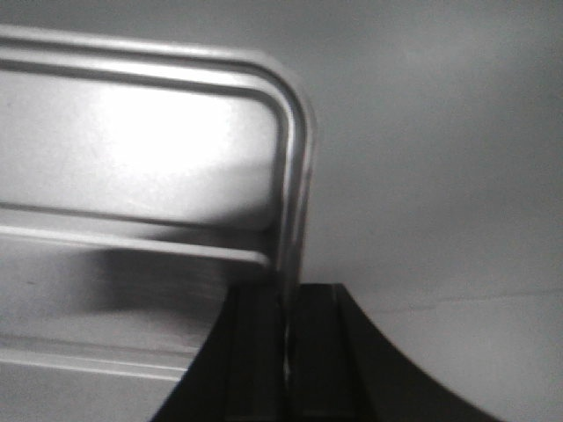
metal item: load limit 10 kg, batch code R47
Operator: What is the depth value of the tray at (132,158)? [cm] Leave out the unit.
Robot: 12.2
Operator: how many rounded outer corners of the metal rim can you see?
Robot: just one
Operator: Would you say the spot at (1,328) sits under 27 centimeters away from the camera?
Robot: Yes
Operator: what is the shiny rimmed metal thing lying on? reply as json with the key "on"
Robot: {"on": "a grey surface"}
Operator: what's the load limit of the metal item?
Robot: its load limit is 10 kg.
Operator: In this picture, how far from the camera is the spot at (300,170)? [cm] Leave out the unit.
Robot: 11.8
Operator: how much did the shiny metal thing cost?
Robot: i can't tell what it cost from a photo.
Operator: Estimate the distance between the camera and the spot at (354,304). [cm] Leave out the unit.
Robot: 10.3
